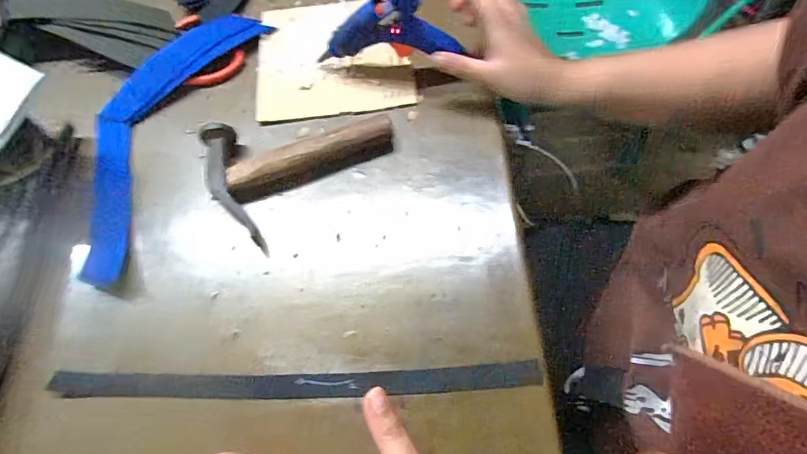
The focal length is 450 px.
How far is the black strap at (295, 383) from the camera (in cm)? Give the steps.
Opposite edges: (46, 389), (543, 377)
True span ≈ 36.7 cm
Span in the image = √((543 - 46)² + (389 - 377)²) = 497 px
Depth = focal length × true span / span in the image = 450 × 36.7 / 497 = 33.2 cm
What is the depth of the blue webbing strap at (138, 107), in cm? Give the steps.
Opposite edges: (246, 16), (82, 280)
True span ≈ 30.2 cm
Span in the image = √((246 - 82)² + (280 - 16)²) = 311 px
Depth = focal length × true span / span in the image = 450 × 30.2 / 311 = 43.7 cm
